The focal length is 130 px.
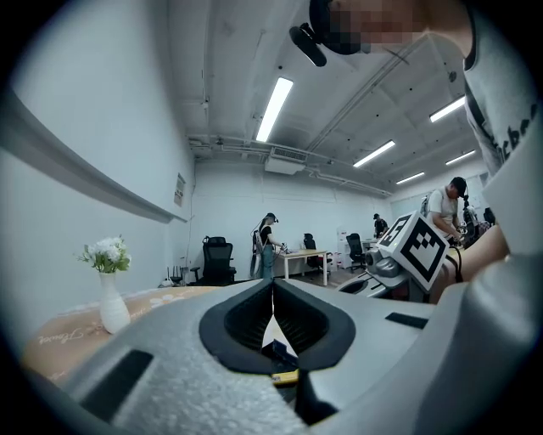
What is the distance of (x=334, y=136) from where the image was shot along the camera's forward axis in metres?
3.028

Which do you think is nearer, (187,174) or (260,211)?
(187,174)

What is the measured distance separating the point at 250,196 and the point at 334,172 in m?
3.119

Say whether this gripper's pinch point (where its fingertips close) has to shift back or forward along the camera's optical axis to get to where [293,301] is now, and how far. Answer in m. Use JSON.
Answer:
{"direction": "back", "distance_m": 0.028}

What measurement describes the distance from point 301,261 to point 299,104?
373.2 cm

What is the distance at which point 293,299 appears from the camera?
82 mm

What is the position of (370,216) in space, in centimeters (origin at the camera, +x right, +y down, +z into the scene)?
(427.9, 1.7, 472.3)

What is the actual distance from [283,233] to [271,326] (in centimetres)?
297.3

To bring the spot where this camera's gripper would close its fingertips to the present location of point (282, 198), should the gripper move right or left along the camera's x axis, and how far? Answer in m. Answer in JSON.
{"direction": "right", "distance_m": 0.316}

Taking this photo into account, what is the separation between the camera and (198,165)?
2.955 metres

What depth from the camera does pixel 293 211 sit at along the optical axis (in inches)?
140.71

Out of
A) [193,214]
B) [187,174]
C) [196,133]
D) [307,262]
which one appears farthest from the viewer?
[307,262]

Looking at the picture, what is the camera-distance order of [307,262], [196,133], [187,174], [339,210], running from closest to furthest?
[196,133] → [187,174] → [307,262] → [339,210]

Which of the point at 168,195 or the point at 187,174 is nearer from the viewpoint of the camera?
the point at 168,195

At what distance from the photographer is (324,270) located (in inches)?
96.91

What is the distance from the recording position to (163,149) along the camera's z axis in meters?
1.308

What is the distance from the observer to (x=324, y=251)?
2.479 m

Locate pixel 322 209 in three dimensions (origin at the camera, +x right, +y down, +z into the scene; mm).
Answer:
(1646, -206, 3917)

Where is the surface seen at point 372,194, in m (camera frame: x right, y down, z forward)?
(4.848, -0.998, 5.130)

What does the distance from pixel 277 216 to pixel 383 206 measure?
5973 millimetres

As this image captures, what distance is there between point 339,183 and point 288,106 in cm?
309.8

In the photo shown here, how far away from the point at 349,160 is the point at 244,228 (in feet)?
14.469

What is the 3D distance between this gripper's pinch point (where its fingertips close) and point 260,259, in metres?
2.597

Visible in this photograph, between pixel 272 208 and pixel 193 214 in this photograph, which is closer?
pixel 193 214

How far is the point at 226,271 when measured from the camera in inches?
76.10

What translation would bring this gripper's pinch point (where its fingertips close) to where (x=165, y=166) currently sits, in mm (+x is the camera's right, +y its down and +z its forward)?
(-1523, -757, 1352)

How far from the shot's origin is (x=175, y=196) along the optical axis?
74.90 inches
